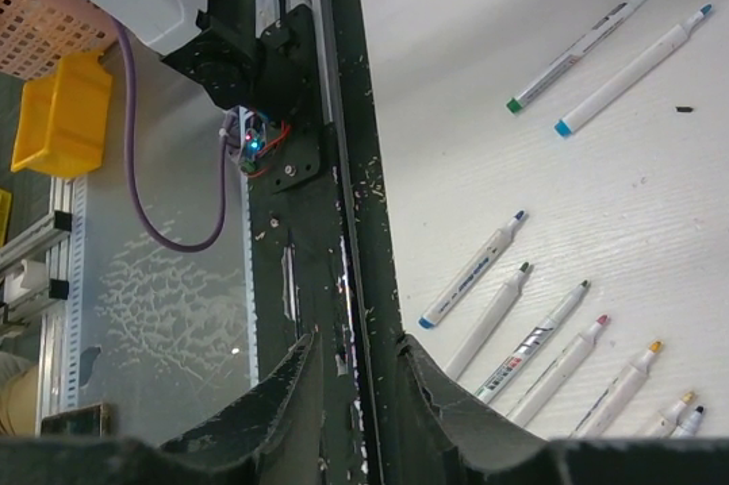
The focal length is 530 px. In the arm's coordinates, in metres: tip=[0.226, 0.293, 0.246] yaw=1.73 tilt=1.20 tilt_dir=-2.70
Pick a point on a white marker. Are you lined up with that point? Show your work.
White marker: pixel (676, 37)
Where the gripper would land, going straight down: (571, 371)
Error right in the picture ≈ 0.083 m
Error up in the picture ≈ 0.204 m
Picture right, in the arm's axes = (cos(yaw), sin(yaw)) = (cos(1.73), sin(1.73)) = (-0.159, 0.987)
Picture up, in the arm's axes = (-sin(yaw), cos(yaw)) = (-0.987, -0.159)
Move = error right × picture right + error up × picture up = 0.083 × (-0.159, 0.987) + 0.204 × (-0.987, -0.159) = (-0.215, 0.049) m
Goal = tip + move = (0.226, 0.293) + (-0.215, 0.049) = (0.011, 0.342) m
Distance to move = √((-0.215)² + 0.049²) = 0.221 m
Lined up (within 0.02 m)? 0.221 ≥ 0.02, so no
